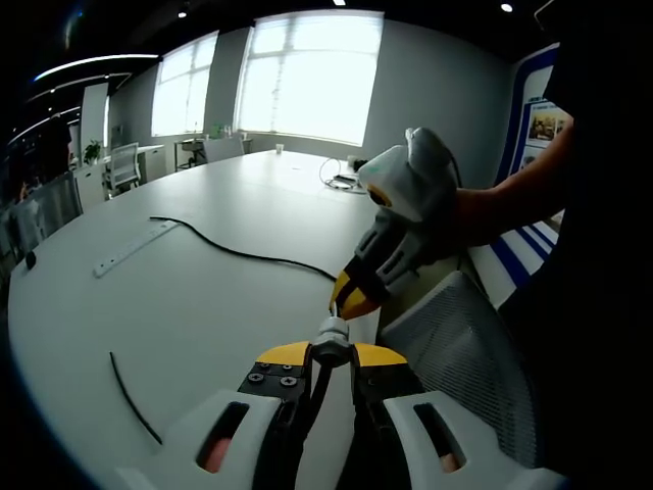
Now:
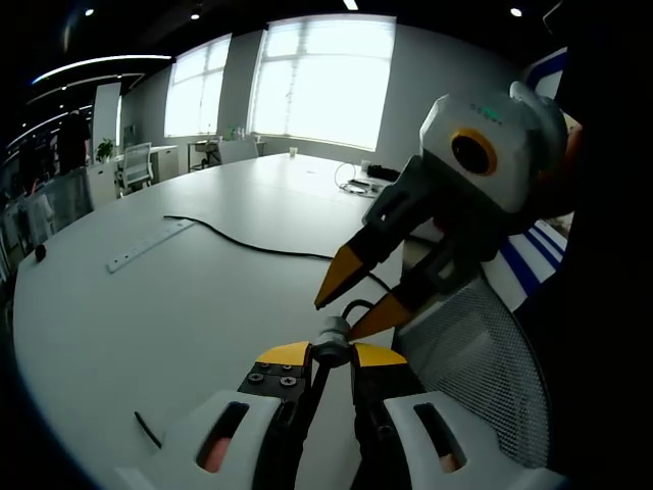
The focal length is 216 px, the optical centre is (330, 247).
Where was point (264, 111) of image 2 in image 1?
[251, 109]
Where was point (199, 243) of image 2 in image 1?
[182, 245]
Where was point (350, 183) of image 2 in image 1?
[335, 178]
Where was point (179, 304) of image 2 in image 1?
[165, 307]
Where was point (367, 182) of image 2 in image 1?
[353, 177]
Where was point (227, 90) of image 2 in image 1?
[213, 88]
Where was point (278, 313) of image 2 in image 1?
[262, 313]
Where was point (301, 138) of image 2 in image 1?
[288, 134]
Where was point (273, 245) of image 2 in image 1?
[258, 244]
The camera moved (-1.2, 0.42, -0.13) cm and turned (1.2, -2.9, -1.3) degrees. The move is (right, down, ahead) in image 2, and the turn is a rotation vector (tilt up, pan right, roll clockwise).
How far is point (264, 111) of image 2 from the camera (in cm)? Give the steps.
Same point in image 1: (251, 109)
Lens distortion: too large to triangulate
Depth ≈ 239.6 cm
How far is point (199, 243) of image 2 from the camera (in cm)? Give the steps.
Same point in image 1: (182, 245)
Lens distortion: too large to triangulate
Depth ≈ 45.8 cm
